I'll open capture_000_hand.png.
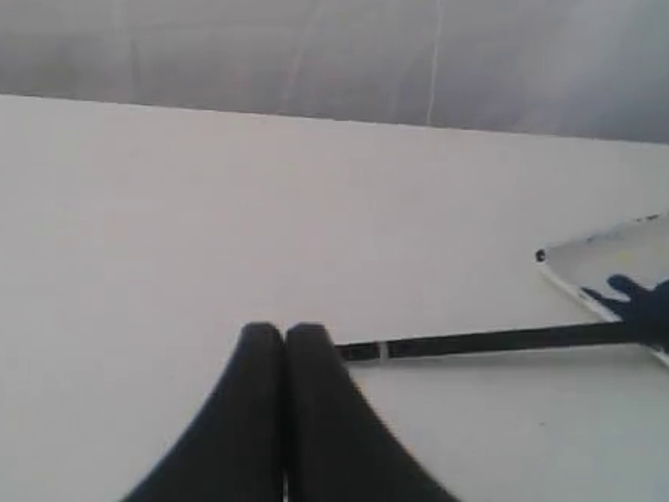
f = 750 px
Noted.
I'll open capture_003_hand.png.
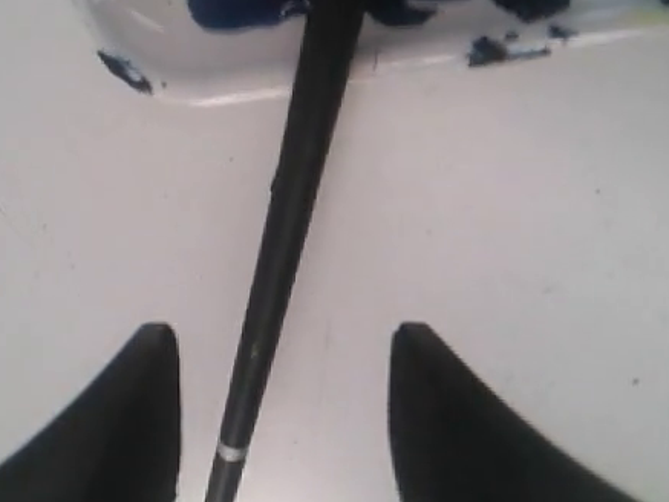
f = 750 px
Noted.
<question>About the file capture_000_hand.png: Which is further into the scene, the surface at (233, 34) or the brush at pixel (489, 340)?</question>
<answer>the surface at (233, 34)</answer>
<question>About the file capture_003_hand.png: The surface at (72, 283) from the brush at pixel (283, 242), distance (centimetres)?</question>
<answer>8.3 centimetres</answer>
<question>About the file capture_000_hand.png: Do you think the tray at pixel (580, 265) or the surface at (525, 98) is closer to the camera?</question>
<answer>the tray at pixel (580, 265)</answer>
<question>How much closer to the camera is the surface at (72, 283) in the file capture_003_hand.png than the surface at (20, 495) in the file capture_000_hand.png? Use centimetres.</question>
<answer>8.3 centimetres</answer>
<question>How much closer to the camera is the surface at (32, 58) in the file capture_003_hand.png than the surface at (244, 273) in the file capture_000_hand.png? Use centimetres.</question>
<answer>29.2 centimetres</answer>
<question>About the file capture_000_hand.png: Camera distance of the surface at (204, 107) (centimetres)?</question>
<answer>79.7 centimetres</answer>
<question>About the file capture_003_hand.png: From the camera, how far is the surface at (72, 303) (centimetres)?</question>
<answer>25.3 centimetres</answer>
